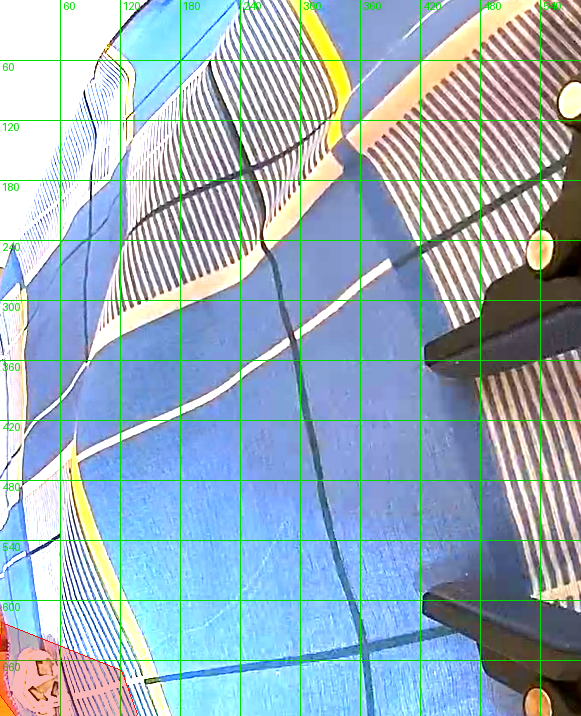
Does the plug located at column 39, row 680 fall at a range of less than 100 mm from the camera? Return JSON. {"value": false}
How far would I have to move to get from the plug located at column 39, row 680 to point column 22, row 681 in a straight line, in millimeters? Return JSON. {"value_mm": 10}
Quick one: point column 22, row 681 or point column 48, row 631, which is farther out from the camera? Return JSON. {"value": "point column 48, row 631"}
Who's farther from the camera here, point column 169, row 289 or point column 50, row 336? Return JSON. {"value": "point column 50, row 336"}
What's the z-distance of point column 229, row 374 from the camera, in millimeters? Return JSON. {"value_mm": 188}
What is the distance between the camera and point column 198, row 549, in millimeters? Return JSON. {"value_mm": 178}
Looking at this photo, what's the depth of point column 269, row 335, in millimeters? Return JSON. {"value_mm": 178}
